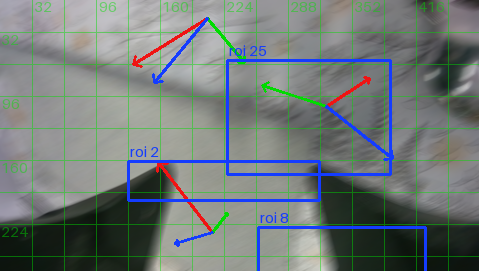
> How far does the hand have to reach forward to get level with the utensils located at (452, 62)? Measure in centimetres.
roughly 1.8 cm
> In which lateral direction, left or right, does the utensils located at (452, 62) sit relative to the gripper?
right
